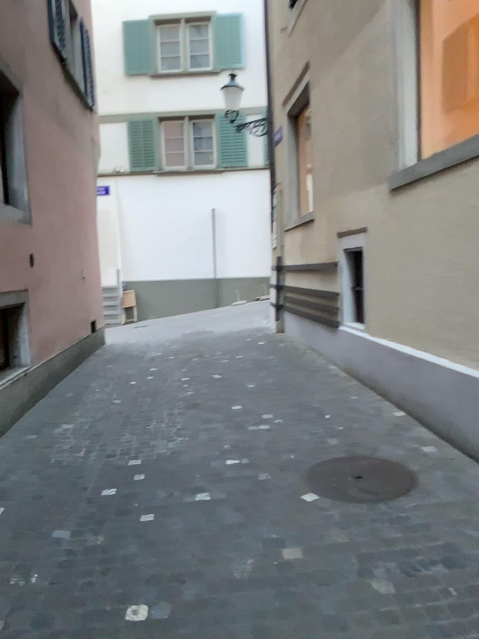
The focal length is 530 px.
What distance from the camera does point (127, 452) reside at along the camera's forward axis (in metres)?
4.06

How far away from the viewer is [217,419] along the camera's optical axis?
477 cm

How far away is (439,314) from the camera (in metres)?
4.09

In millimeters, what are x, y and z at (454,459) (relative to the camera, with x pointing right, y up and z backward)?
(1433, -976, -3535)

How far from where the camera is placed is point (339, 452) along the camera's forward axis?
381 centimetres

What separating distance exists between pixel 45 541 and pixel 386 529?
178 centimetres

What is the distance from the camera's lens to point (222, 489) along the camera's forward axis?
332 cm

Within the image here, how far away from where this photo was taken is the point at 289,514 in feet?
9.69

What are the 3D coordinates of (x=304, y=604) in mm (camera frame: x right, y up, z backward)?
(273, -1209, -2205)

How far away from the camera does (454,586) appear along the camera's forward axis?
225cm

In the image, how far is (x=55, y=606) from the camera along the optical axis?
2287 mm

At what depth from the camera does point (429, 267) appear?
4.22 meters

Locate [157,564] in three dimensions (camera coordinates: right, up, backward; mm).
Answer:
(-391, -1209, -2555)

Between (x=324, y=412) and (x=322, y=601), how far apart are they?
262cm

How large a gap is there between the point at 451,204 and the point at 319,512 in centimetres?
233

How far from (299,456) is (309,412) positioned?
42.2 inches

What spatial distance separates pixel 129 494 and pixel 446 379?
2376 mm

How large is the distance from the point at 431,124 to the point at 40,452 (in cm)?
411
